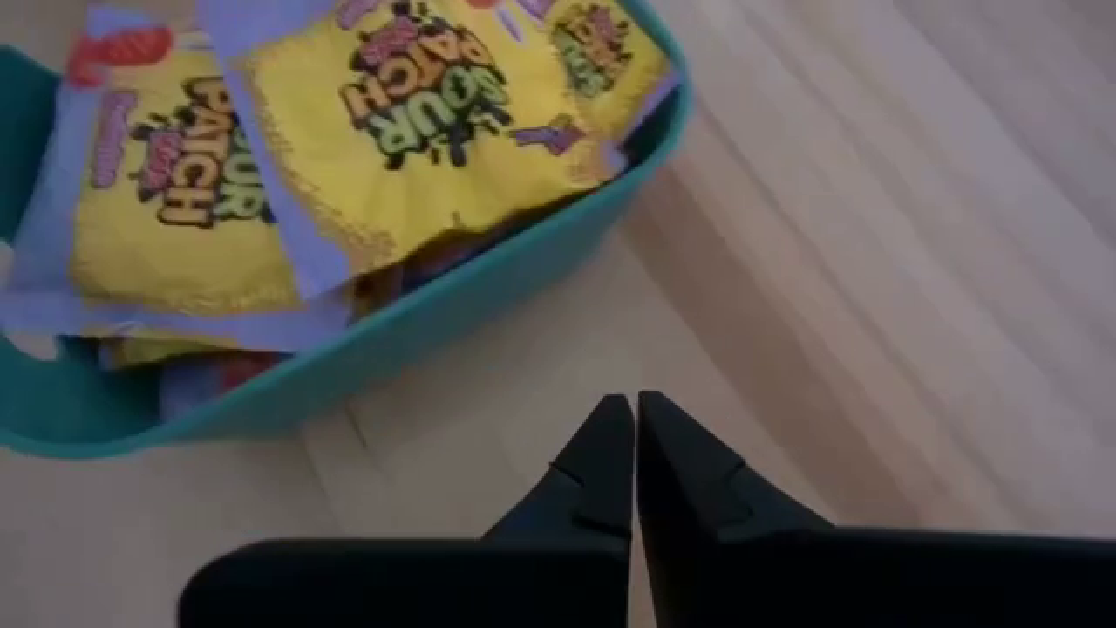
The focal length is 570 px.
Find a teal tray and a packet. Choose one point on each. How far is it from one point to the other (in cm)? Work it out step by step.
Teal tray: pixel (79, 410), depth ≈ 10.9 cm
Packet: pixel (421, 129), depth ≈ 12.2 cm
Gap across the image ≈ 8.6 cm
Depth gap = 12.2 - 10.9 = 1.3 cm
Straight-line distance = √(gap across the image² + depth gap²) = √(8.6² + 1.3²) = 8.7 cm
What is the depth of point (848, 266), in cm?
18.1
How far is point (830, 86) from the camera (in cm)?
20.2
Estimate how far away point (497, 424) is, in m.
0.160
